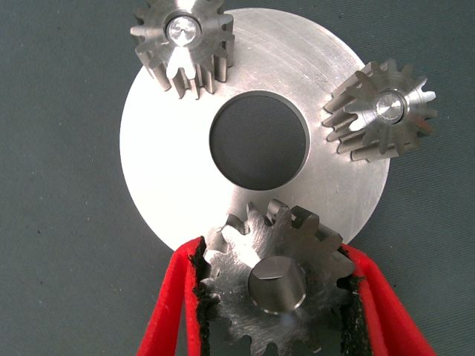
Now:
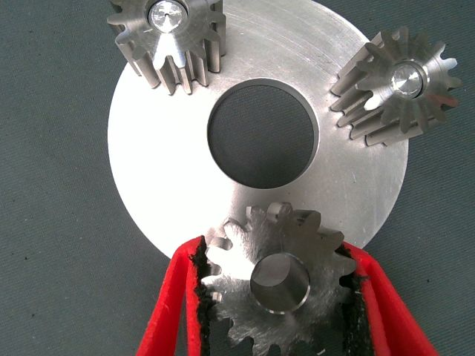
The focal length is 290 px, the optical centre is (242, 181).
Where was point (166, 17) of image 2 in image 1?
[182, 32]
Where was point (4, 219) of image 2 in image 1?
[22, 196]
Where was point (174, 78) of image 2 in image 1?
[184, 84]
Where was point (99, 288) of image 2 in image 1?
[101, 265]
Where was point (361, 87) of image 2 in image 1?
[348, 110]
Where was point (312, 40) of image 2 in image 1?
[312, 59]
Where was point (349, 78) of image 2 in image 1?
[341, 100]
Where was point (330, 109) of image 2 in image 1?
[322, 124]
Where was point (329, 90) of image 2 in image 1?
[323, 107]
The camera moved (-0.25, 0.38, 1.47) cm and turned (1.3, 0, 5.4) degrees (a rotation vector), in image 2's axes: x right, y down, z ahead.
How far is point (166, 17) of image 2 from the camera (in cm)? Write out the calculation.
Same point in image 1: (182, 32)
Lens distortion: small
Without the rotation = (182, 32) rotated by (-1.3, 0, -5.4) degrees = (169, 46)
Shift in y = 46 - 17 = 29 px
Pixels from centre = 46 - 181 = -135 px
Depth = (focal length * move down - pixels from centre * move ahead) / shift = (290 * 0.38 - (-135) * 1.47) / 29 = (110.2 - (-198.45)) / 29 = 308.65 / 29 = 10.6 cm
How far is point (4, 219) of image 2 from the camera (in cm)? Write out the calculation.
Same point in image 1: (22, 196)
Lens distortion: small
Without the rotation = (22, 196) rotated by (-1.3, 0, -5.4) degrees = (24, 223)
Shift in x = 24 - 4 = 20 px
Pixels from centre = 24 - 242 = -218 px
Depth = (focal length * move right - pixels from centre * move ahead) / shift = (290 * (-0.25) - (-218) * 1.47) / 20 = (-72.5 - (-320.46)) / 20 = 247.96 / 20 = 12.4 cm
